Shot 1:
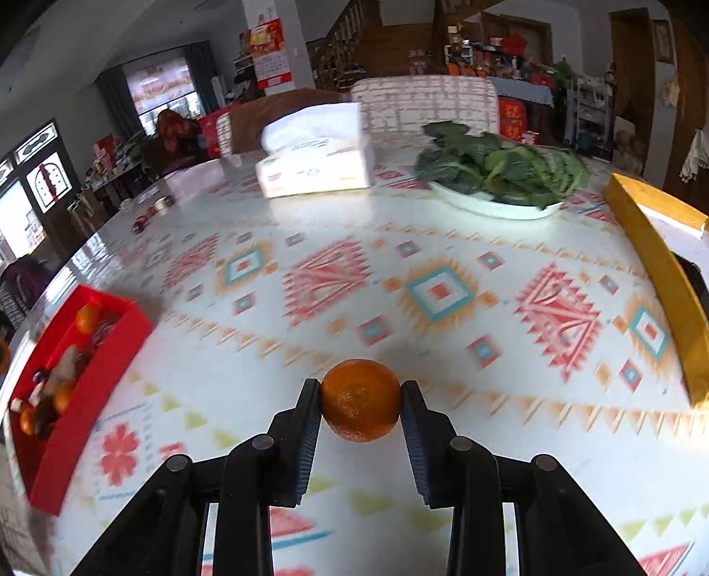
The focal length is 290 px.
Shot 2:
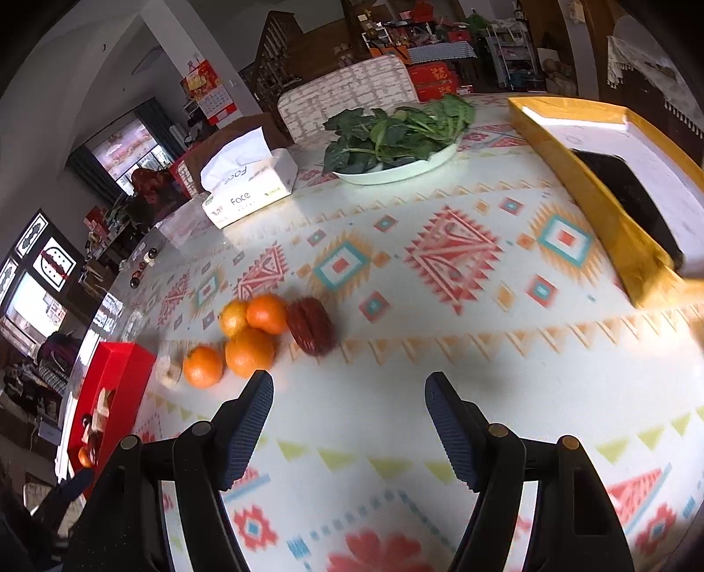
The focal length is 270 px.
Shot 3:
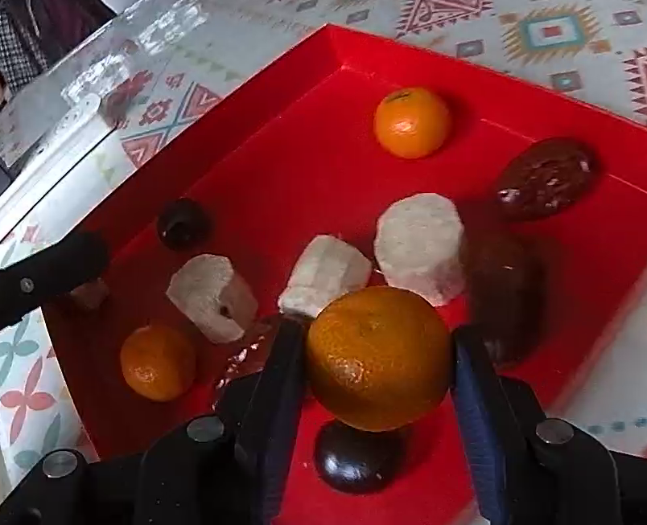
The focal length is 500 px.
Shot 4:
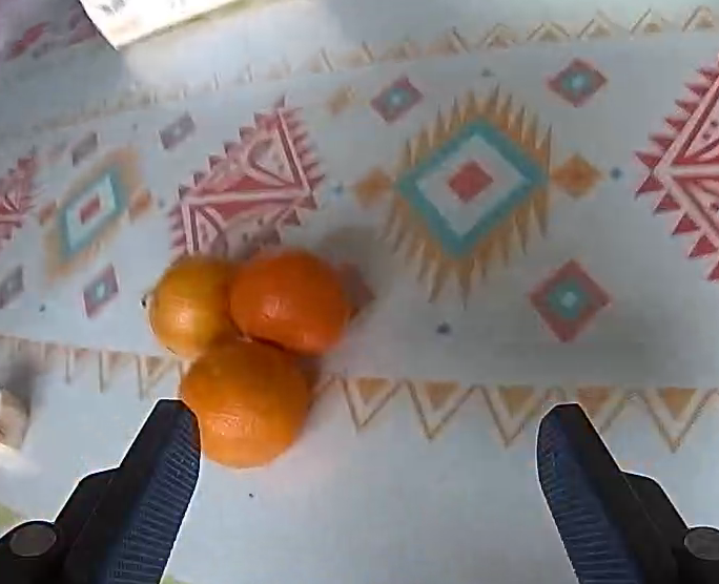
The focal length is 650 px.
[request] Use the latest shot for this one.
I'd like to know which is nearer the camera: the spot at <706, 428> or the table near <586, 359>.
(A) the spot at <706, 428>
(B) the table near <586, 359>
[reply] (A)
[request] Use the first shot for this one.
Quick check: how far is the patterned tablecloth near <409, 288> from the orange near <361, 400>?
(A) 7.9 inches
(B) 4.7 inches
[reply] (B)
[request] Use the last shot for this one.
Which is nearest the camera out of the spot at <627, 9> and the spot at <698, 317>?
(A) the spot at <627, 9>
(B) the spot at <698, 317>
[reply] (B)
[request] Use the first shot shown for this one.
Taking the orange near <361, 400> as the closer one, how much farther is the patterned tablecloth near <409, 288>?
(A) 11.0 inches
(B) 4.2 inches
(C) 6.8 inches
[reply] (B)
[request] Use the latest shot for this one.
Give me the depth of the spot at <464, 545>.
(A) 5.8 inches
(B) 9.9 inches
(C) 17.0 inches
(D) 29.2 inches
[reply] (A)
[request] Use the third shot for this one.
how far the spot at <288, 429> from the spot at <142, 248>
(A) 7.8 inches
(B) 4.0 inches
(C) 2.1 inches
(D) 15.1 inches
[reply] (A)
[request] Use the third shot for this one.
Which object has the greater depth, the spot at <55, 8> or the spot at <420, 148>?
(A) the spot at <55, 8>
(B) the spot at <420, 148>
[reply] (A)
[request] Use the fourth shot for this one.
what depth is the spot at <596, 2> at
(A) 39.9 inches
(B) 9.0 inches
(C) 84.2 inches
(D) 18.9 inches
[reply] (B)
